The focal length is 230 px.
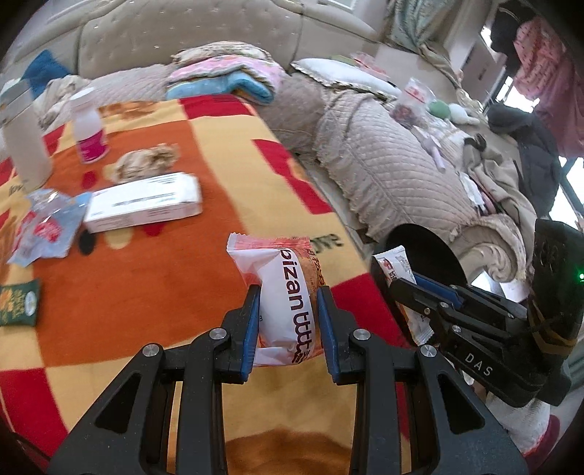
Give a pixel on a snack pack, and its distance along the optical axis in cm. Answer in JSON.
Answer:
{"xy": [288, 292], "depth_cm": 10.5}

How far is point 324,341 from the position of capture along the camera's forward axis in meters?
0.089

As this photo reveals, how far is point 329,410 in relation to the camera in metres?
0.135

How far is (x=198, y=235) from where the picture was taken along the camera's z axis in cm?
19.9

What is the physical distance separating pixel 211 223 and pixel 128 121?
0.296m

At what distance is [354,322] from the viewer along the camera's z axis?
0.090 meters

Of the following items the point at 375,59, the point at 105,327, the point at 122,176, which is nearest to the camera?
the point at 105,327

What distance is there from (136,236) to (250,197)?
130 mm

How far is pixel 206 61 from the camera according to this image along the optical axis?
677mm

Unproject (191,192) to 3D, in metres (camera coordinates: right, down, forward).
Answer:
(-0.096, -0.046, 0.203)

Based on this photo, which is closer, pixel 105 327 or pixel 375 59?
pixel 105 327

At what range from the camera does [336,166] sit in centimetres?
103.8

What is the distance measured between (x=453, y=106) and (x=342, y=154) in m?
0.816

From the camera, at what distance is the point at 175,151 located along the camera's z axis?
0.695ft

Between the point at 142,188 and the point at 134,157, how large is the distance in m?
0.042

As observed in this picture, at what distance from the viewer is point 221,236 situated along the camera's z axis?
0.670 feet

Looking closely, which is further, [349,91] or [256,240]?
[349,91]

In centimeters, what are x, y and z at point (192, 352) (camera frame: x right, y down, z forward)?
(-3.4, 4.0, 6.7)
